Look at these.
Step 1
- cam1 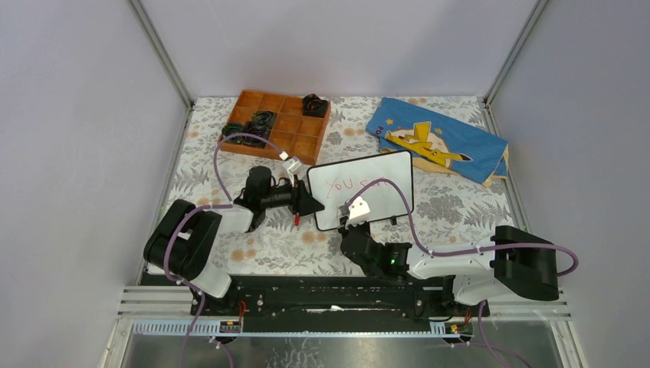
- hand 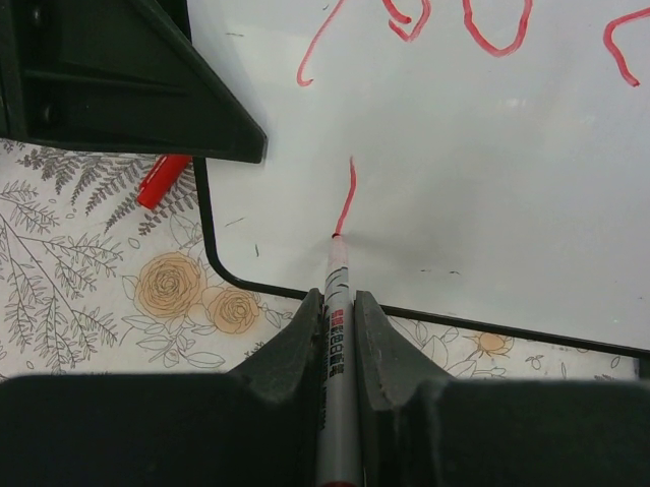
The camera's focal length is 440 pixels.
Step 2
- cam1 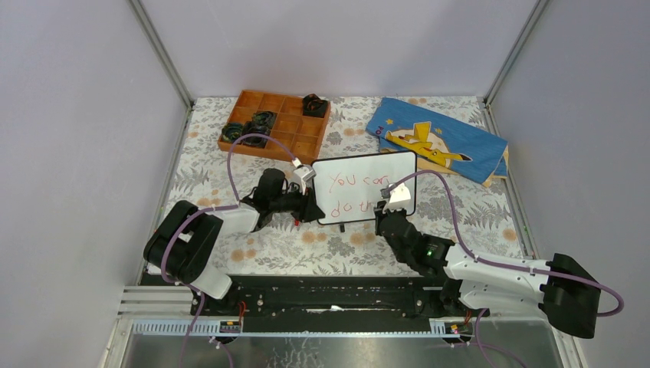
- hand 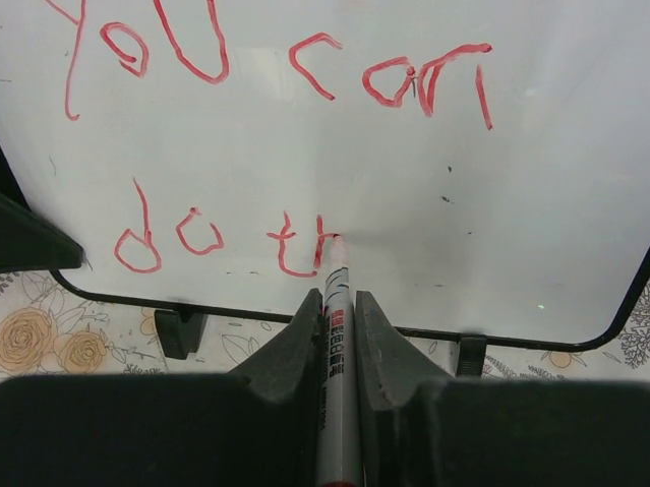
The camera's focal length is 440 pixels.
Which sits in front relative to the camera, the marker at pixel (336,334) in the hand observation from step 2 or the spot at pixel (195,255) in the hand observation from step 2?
the marker at pixel (336,334) in the hand observation from step 2
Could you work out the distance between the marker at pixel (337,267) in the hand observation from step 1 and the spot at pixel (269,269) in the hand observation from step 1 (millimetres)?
approx. 59 mm
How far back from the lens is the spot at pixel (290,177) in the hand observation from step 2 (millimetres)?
approx. 190 mm
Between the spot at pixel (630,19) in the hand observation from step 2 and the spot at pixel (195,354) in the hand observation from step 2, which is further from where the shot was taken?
the spot at pixel (195,354) in the hand observation from step 2
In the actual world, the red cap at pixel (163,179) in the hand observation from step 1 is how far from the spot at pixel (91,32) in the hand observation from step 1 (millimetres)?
approx. 129 mm
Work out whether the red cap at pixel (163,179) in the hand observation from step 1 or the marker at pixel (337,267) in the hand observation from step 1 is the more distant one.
the red cap
